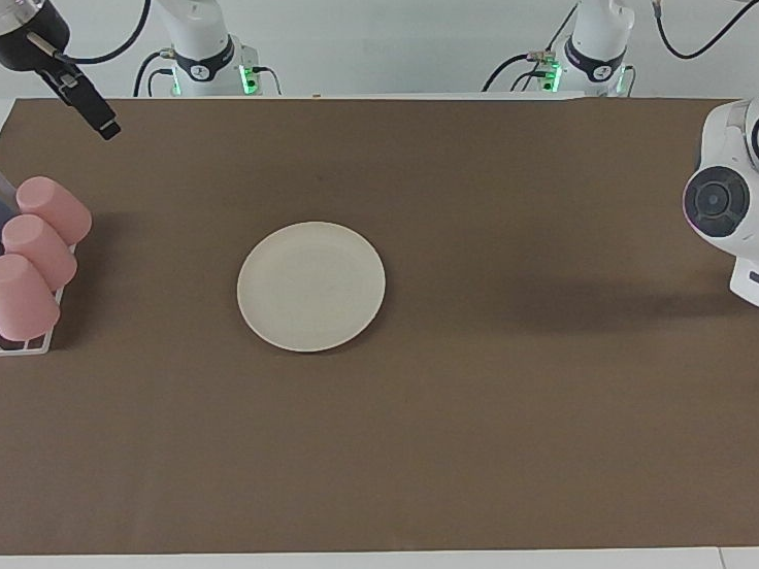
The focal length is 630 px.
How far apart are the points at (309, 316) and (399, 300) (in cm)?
14.0
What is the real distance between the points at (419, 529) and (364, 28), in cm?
143.4
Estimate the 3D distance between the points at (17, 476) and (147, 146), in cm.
57.9
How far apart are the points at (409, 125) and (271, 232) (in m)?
0.345
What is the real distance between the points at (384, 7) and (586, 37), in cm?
73.0
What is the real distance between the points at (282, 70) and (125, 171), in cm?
92.3
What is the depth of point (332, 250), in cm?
103.3
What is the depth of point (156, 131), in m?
1.185
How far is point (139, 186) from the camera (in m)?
1.111
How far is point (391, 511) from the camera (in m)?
0.811
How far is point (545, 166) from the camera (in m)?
1.160
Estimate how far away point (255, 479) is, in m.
0.832
